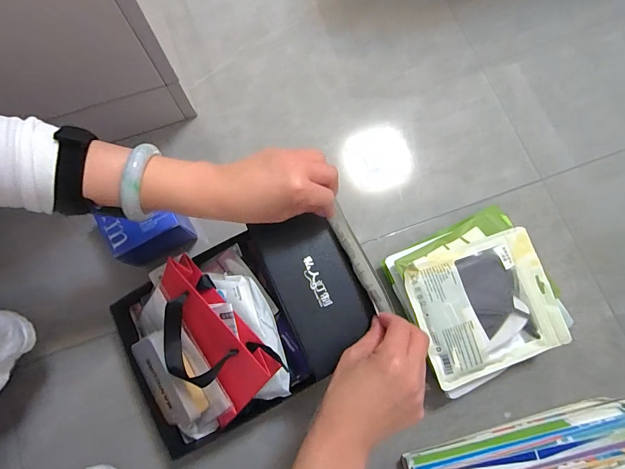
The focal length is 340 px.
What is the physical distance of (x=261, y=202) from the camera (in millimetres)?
314

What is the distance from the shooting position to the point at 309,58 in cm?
57.6

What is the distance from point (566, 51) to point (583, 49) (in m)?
0.027

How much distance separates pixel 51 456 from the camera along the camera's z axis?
429mm

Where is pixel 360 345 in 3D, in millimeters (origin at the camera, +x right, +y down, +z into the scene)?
(46, 106, 324)

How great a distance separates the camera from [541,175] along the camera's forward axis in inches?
21.35

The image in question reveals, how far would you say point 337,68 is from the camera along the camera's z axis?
0.577 meters

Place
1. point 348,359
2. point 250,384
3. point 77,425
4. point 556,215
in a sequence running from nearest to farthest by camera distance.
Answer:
point 348,359, point 250,384, point 77,425, point 556,215

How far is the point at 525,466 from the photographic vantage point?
1.198ft

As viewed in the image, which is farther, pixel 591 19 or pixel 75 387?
pixel 591 19

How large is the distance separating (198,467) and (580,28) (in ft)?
2.892

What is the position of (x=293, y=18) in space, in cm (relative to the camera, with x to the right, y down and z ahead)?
(-3.3, -37.7, 59.5)

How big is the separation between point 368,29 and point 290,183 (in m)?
0.440

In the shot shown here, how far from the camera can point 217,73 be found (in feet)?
1.865

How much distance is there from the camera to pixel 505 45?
1.925ft

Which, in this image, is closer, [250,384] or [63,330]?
[250,384]

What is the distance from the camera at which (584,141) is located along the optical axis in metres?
0.561

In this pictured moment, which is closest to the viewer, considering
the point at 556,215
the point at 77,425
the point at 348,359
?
the point at 348,359

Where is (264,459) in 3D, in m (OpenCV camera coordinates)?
(-0.061, 0.287, 0.435)

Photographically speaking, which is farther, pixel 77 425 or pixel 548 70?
pixel 548 70

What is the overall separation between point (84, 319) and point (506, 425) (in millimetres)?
592

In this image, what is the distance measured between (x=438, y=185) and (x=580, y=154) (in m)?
0.242

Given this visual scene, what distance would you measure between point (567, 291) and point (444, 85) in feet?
1.230
